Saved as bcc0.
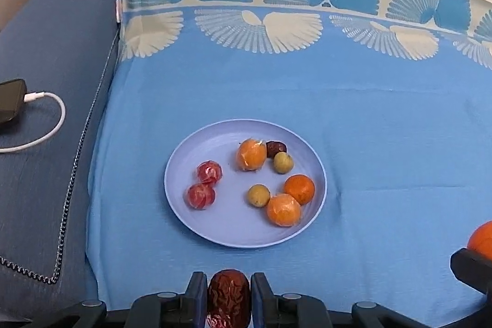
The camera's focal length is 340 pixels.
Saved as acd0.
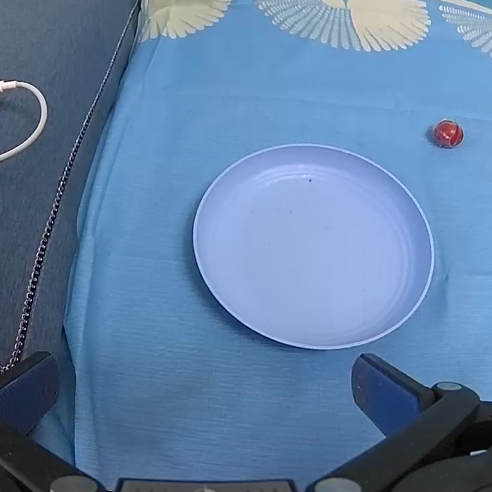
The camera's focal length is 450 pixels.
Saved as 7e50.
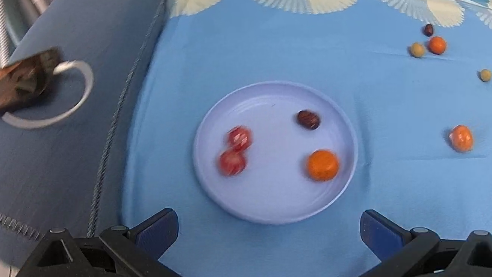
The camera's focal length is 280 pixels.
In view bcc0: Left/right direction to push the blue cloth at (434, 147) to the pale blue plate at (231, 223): left.
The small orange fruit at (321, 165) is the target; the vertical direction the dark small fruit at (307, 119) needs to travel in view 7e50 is down.
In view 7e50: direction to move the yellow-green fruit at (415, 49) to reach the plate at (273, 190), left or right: left
